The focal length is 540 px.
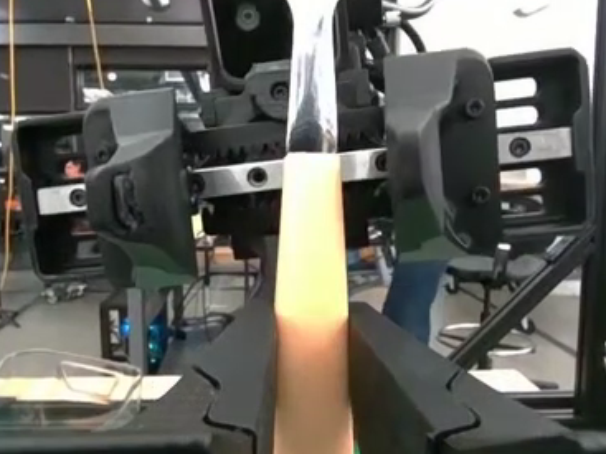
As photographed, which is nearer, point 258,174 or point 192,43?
point 258,174

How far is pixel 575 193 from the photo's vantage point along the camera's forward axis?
168 mm

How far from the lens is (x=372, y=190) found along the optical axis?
6.76 inches

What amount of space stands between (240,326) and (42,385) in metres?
0.666

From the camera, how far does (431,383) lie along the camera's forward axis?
0.242 feet

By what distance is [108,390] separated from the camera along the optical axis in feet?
2.067

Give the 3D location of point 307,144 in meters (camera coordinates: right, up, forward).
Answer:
(0.001, 0.018, 0.117)

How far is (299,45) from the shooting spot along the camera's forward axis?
0.411 ft

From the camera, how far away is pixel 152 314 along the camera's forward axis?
2.198m

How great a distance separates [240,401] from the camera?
66mm

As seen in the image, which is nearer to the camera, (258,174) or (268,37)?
(258,174)

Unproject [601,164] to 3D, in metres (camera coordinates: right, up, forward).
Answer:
(0.313, 0.066, 0.586)

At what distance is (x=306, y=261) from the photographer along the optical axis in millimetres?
104

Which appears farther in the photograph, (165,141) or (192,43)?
(192,43)

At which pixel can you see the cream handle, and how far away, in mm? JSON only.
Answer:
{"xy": [309, 329], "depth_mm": 98}

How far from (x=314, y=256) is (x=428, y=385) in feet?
0.125

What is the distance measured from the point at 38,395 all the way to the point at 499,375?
1.961ft

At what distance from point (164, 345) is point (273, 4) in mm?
2467
